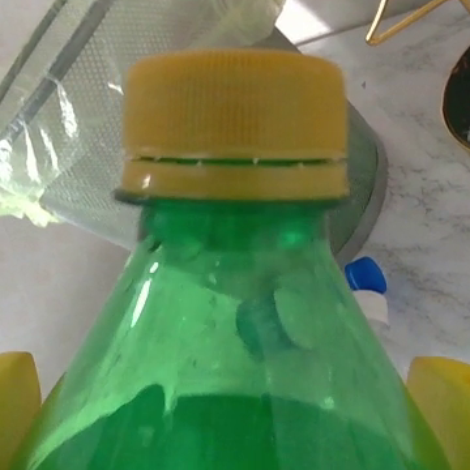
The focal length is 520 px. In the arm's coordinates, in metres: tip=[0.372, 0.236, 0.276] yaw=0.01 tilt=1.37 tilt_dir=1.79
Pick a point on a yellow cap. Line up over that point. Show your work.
Yellow cap: at (203, 110)
Going straight down, the gripper lands at: (222, 381)
Offset right in the picture ≈ 0.031 m, after correcting for the viewing angle (in raw pixels, the point is left of the landing spot)
Offset up in the picture ≈ 0.018 m
Picture right, in the arm's axes = (cos(yaw), sin(yaw)) = (cos(0.01), sin(0.01)) = (1.000, 0.010)
Picture up, in the arm's axes = (-sin(yaw), cos(yaw)) = (-0.010, 1.000)
Move = offset right × picture right + offset up × picture up = 0.031 × (1.000, 0.010) + 0.018 × (-0.010, 1.000) = (0.031, 0.018) m
Target = tip + move = (0.372, 0.236) + (0.031, 0.018) = (0.403, 0.254) m
Length of the move = √(0.031² + 0.018²) = 0.036 m
Lined up already (within 0.02 m)? 0.036 ≥ 0.02, so no
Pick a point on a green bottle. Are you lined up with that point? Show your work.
Green bottle: at (233, 371)
Going straight down, the gripper lands at: (222, 381)
Offset right in the picture ≈ 0.018 m
Offset up in the picture ≈ -0.011 m
Picture right, in the arm's axes = (cos(yaw), sin(yaw)) = (cos(0.01), sin(0.01)) = (1.000, 0.010)
Picture up, in the arm's axes = (-sin(yaw), cos(yaw)) = (-0.010, 1.000)
Move = offset right × picture right + offset up × picture up = 0.018 × (1.000, 0.010) + (-0.011) × (-0.010, 1.000) = (0.018, -0.011) m
Target = tip + move = (0.372, 0.236) + (0.018, -0.011) = (0.390, 0.225) m
Length of the move = √(0.018² + (-0.011)²) = 0.021 m
Lined up (within 0.02 m)? 0.021 ≥ 0.02, so no
